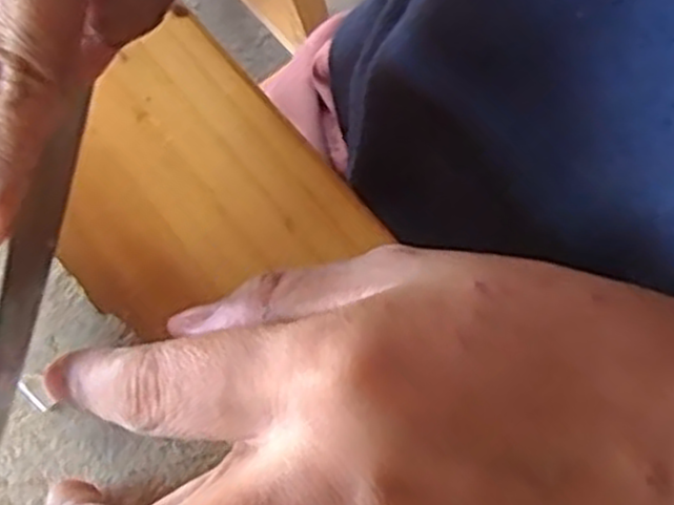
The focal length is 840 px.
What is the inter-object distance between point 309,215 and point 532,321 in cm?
8.6

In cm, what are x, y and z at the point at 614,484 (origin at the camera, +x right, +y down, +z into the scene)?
(5.5, 4.6, 16.5)

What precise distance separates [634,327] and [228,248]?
0.112 meters

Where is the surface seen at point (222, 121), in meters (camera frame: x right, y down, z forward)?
(-0.034, -0.039, 0.247)

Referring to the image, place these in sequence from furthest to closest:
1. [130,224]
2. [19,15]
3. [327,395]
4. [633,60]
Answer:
1. [130,224]
2. [633,60]
3. [19,15]
4. [327,395]

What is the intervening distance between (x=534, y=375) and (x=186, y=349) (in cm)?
6.9

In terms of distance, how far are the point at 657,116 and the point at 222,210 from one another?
0.118 metres

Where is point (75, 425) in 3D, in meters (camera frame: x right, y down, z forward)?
(-0.064, 0.043, 0.206)

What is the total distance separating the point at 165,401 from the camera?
16.7 centimetres

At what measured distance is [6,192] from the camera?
190 mm

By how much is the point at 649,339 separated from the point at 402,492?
0.200ft

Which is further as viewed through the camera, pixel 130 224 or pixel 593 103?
pixel 130 224

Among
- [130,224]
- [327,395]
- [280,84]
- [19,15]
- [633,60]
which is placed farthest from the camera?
[280,84]

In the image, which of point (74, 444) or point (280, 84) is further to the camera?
point (280, 84)

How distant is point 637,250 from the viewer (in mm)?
214

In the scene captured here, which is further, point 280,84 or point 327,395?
point 280,84

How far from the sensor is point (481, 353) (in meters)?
0.162

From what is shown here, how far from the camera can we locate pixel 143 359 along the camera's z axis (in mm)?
172

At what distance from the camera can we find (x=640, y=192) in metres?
0.210

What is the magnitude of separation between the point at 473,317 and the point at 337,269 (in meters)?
0.043

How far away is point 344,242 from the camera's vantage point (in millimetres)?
231

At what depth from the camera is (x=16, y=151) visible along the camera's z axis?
0.620 ft

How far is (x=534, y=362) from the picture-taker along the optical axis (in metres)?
0.163
